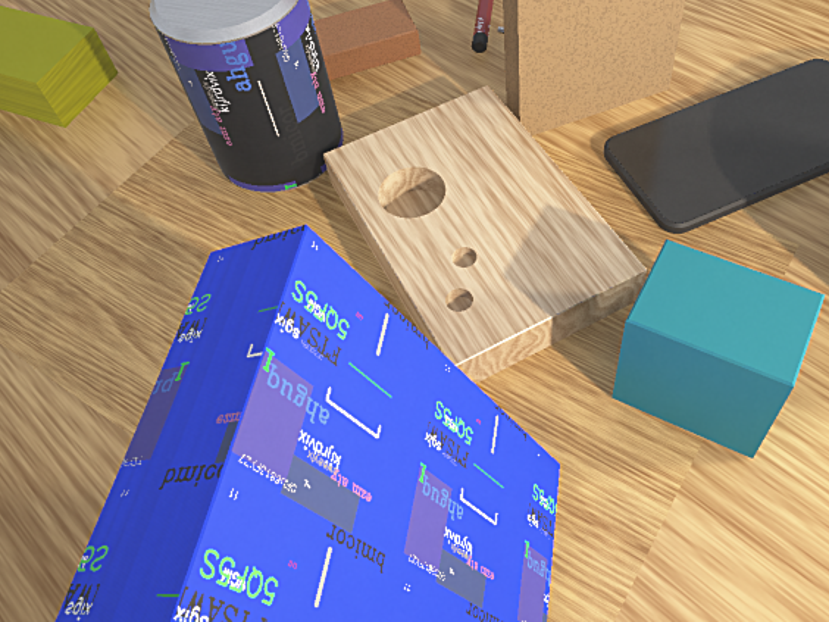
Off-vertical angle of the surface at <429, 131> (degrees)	90
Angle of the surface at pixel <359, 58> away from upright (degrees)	0
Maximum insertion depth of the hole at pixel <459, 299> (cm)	0.7
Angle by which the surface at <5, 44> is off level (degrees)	0
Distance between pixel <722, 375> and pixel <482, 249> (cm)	13.0
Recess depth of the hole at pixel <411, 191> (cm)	1.8
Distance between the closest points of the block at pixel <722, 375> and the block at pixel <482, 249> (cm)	1.3
